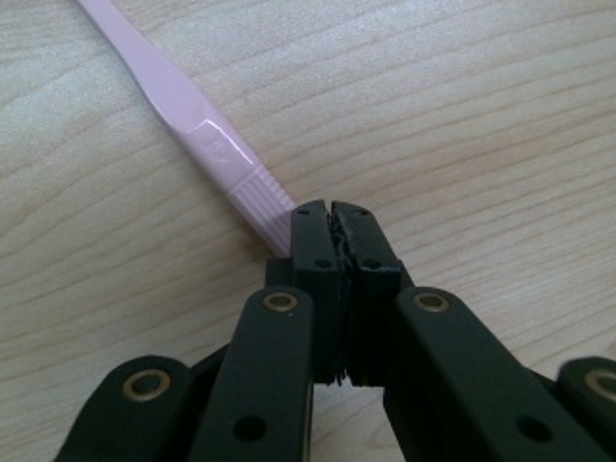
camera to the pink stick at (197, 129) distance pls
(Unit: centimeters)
10.3 cm

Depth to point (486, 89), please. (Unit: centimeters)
12.1 cm

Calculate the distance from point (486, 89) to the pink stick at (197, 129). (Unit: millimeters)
82 mm

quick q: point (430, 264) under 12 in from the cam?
yes

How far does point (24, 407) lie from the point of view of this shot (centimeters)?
10.6 cm

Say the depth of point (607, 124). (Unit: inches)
5.2 in

